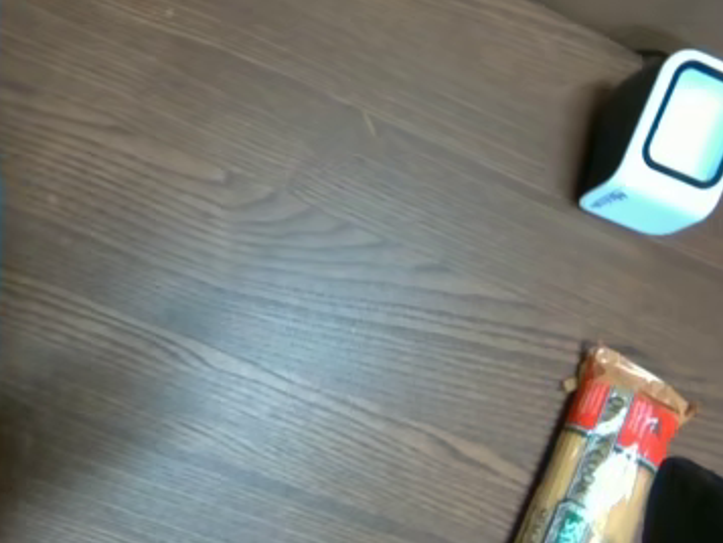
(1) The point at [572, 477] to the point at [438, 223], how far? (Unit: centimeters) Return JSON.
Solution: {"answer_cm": 21.3}
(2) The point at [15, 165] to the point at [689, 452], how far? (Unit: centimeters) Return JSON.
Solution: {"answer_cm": 57.2}
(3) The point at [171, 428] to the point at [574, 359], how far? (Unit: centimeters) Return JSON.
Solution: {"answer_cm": 32.1}
